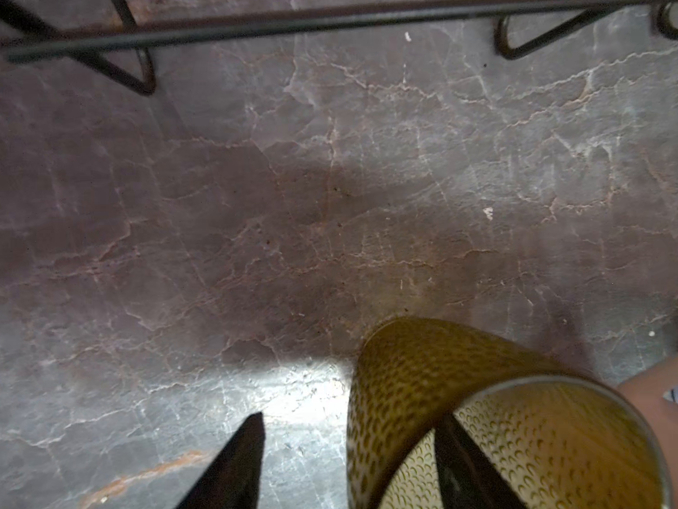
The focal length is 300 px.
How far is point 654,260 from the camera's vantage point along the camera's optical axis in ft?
0.492

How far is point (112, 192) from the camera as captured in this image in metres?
0.122

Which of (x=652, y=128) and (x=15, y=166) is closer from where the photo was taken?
(x=15, y=166)

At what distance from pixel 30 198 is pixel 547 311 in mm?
227

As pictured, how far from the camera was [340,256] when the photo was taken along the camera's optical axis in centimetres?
13.3

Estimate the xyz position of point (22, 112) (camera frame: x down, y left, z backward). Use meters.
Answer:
(-0.049, 0.117, -0.117)

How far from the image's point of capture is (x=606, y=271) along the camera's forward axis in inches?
5.81

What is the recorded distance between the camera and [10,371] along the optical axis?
0.124 m

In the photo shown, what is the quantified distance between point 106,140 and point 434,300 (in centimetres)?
14.9

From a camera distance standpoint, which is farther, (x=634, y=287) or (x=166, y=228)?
(x=634, y=287)

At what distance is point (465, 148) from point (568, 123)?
0.053 m

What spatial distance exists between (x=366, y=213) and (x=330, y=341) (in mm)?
56

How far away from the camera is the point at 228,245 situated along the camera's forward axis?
0.128m

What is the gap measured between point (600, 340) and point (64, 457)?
0.828ft

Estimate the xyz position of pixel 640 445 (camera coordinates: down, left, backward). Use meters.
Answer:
(0.041, -0.070, -0.067)

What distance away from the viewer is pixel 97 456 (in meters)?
0.130

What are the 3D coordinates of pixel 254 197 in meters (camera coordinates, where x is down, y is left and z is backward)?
(-0.022, 0.035, -0.128)

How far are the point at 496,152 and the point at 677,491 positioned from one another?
0.121 meters

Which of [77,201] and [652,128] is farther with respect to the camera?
[652,128]

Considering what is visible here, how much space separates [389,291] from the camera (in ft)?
0.449

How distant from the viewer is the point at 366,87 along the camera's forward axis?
0.421ft
